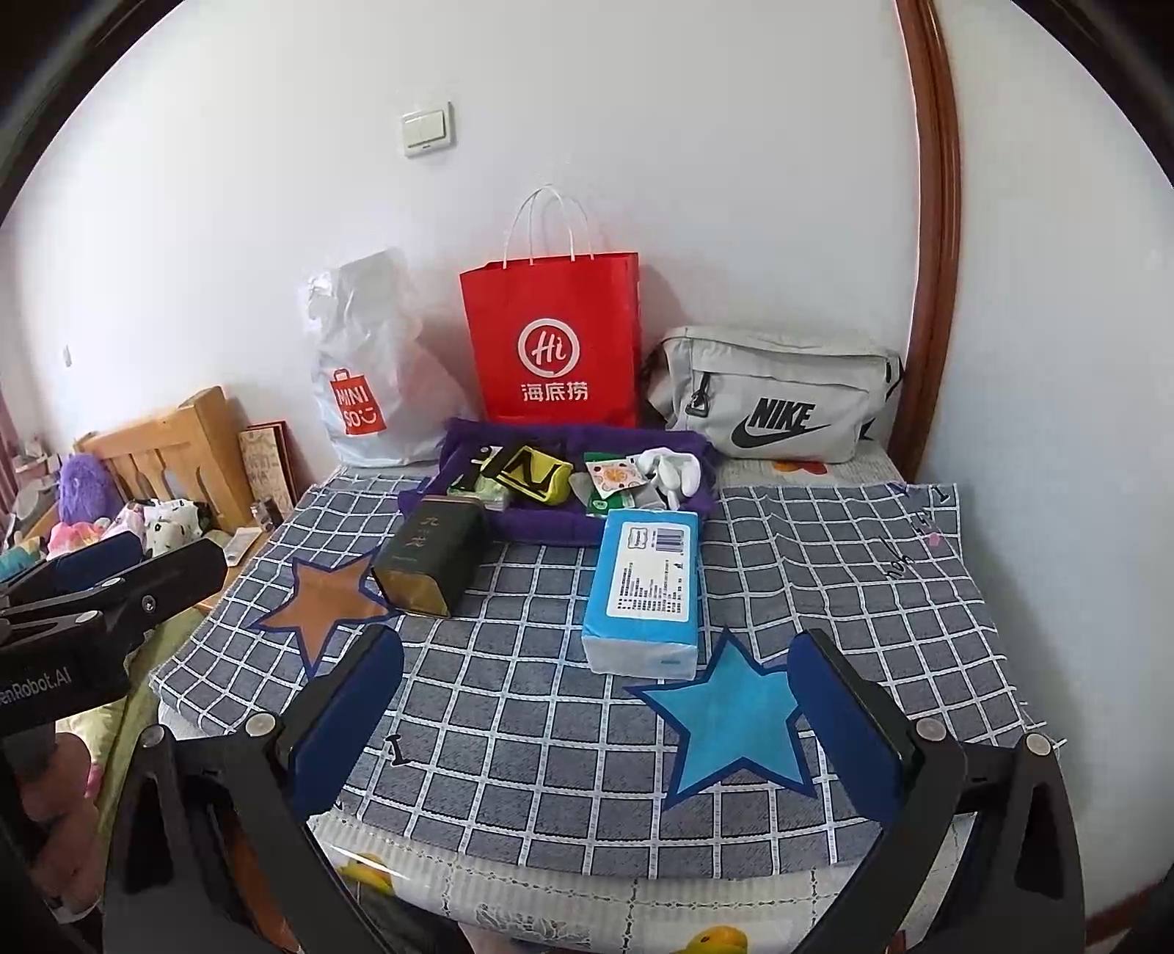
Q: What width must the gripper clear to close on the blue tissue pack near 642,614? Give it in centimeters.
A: 8.9 centimeters
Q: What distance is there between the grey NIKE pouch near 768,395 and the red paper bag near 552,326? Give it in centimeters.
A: 30.6 centimeters
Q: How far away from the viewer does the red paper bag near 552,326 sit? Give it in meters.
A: 0.571 meters
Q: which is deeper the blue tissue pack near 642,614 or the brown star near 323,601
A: the brown star
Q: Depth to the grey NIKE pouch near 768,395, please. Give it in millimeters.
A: 570 millimeters
